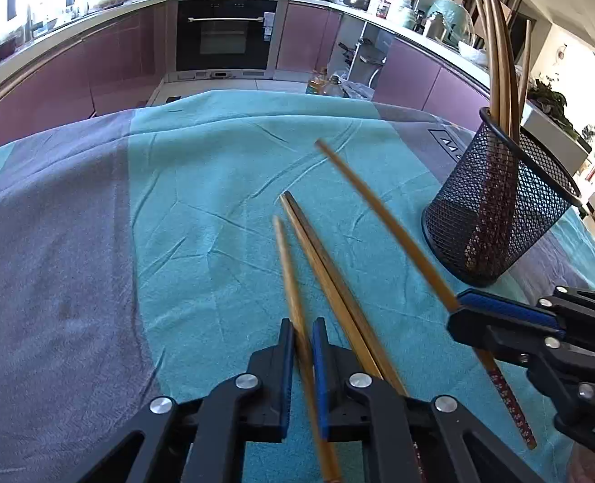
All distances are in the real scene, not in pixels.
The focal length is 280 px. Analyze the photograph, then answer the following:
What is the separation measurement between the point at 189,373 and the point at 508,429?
177 millimetres

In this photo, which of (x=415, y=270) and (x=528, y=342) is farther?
(x=415, y=270)

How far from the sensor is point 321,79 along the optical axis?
1.542 m

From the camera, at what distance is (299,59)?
1.954 metres

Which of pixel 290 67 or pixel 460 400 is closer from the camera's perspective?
pixel 460 400

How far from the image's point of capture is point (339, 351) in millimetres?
91

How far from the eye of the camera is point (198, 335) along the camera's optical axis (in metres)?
0.109

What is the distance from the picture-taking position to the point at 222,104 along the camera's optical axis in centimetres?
21.9

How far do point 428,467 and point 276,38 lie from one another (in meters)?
2.398

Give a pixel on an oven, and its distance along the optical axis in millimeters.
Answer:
(226,32), 1649 millimeters

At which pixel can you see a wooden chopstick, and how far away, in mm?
[289, 272], 136 mm

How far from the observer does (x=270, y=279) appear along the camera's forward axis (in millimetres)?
133

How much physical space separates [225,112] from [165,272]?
15.1 centimetres

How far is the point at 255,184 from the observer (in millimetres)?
170

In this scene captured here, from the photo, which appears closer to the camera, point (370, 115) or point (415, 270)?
point (415, 270)

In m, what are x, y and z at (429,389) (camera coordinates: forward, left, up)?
(0.111, -0.065, -0.071)

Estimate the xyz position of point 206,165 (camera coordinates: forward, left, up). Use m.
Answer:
(0.173, 0.060, 0.051)

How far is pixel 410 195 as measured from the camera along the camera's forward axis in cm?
19.5

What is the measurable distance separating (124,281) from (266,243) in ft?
0.250
